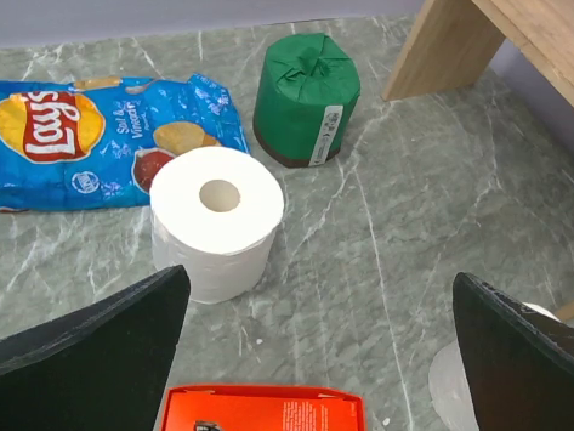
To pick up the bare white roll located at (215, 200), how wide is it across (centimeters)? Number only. 10.3
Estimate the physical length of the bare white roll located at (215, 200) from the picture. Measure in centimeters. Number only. 14.5
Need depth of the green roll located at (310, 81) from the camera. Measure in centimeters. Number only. 50.8
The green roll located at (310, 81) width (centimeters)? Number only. 10.6
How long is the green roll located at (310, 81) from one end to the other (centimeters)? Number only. 15.5
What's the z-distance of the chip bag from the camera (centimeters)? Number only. 47.3
